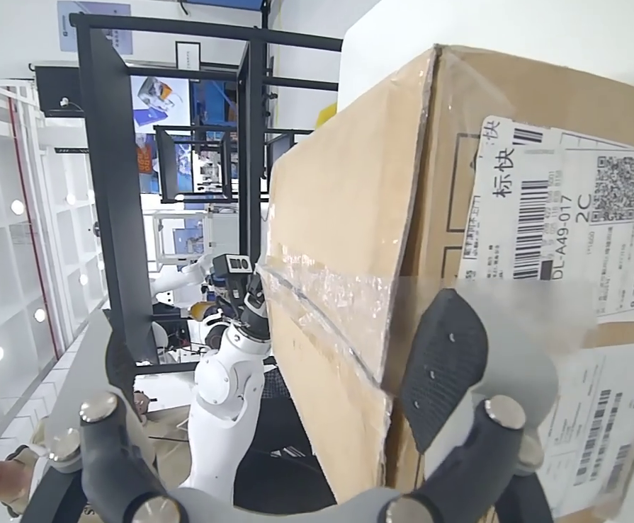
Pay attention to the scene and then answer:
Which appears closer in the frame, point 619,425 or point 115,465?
point 115,465

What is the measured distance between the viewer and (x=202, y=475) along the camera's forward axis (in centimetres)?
52.3

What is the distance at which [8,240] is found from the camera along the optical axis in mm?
4193

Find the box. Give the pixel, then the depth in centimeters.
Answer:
(346, 198), 17.1 centimeters

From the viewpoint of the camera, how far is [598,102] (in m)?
0.14

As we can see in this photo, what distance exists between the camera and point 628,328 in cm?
16.1

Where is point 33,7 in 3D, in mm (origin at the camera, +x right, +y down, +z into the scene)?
(-2342, -2114, 2581)

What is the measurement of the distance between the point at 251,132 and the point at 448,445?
764 mm

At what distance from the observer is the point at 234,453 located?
52.4cm

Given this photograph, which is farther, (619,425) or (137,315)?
(137,315)

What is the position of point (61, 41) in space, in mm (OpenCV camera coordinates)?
(-2177, -1881, 2730)

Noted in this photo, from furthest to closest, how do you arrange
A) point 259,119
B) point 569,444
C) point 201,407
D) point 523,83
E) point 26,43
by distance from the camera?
point 26,43
point 259,119
point 201,407
point 569,444
point 523,83

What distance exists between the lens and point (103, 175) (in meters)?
0.68

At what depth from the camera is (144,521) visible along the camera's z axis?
0.173 feet

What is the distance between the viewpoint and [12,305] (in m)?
4.13

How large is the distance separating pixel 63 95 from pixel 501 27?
3.72 m

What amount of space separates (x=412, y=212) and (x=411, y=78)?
0.156 ft

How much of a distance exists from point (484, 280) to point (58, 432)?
142 millimetres
